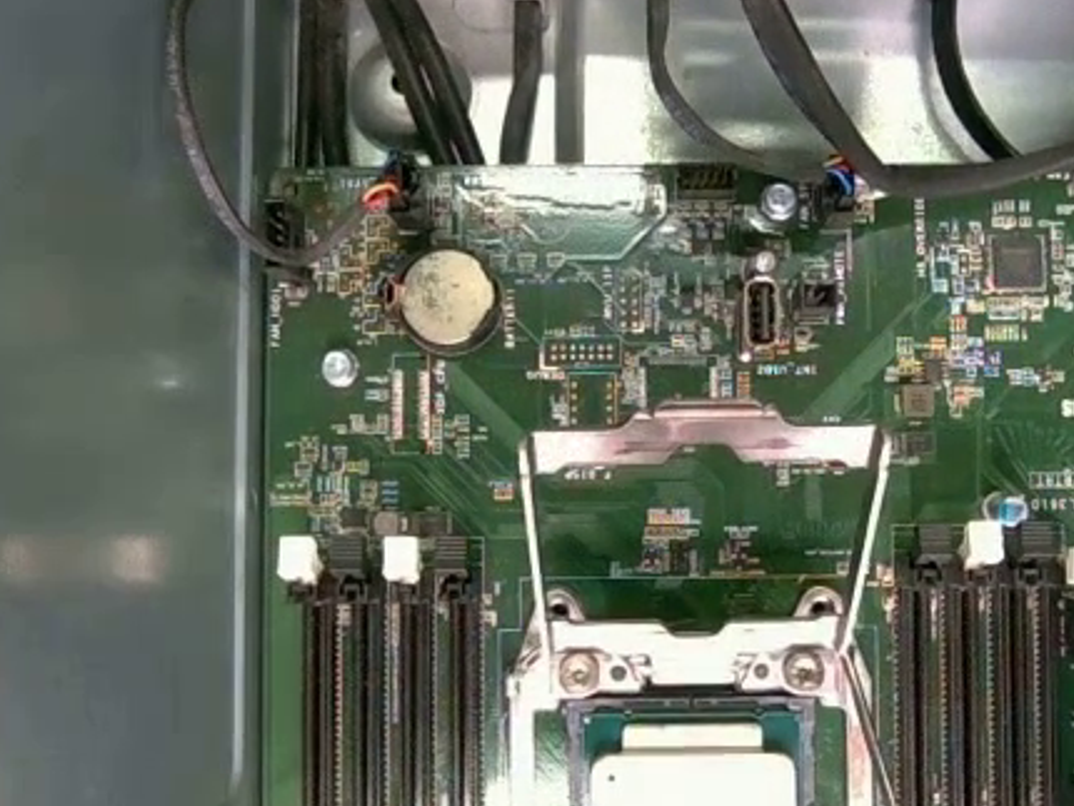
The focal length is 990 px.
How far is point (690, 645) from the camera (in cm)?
20.4
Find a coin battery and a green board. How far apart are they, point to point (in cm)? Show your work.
Coin battery: pixel (450, 305), depth: about 20.7 cm
Green board: pixel (1047, 430), depth: about 21.2 cm
Offset across the image: about 13.0 cm
Depth offset = 21.2 - 20.7 = 0.5 cm
Straight-line distance = sqrt(offset across the image^2 + depth offset^2) = sqrt(13.0^2 + 0.5^2) = 13.0 cm
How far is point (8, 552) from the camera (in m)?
0.129
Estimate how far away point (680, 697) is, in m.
0.204
